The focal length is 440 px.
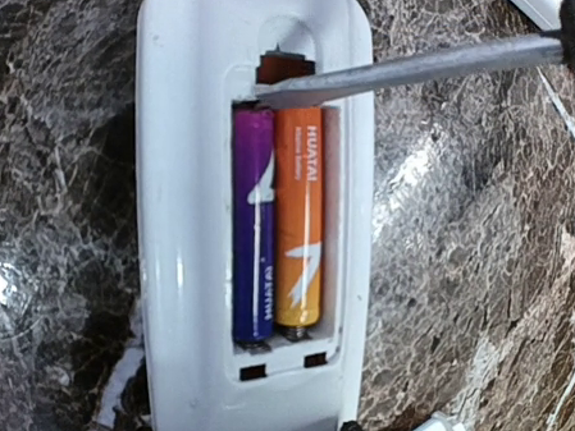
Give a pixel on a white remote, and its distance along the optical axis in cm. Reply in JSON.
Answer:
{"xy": [186, 225], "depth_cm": 7.3}

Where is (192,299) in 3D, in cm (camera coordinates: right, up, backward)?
(-1.7, -1.5, -7.5)

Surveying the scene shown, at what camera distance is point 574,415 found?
15.8 centimetres

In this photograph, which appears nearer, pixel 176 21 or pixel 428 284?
pixel 176 21

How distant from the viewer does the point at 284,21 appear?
0.077 metres

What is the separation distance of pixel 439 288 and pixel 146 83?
3.70 inches

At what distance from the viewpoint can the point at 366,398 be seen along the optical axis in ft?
0.381

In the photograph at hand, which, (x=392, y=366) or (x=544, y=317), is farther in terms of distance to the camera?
(x=544, y=317)

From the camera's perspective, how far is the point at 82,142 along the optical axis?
0.282 ft

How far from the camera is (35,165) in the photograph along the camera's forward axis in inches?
3.27

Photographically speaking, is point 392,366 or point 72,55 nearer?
point 72,55

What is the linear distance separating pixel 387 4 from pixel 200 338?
9.3cm

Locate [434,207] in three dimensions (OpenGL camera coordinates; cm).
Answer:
(4.0, 0.2, -11.6)

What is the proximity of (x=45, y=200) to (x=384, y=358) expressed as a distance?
0.096 meters

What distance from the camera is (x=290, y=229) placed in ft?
0.267

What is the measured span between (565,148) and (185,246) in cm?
13.3

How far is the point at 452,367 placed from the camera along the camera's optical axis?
0.412 feet

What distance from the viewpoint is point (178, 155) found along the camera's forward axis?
0.072 meters
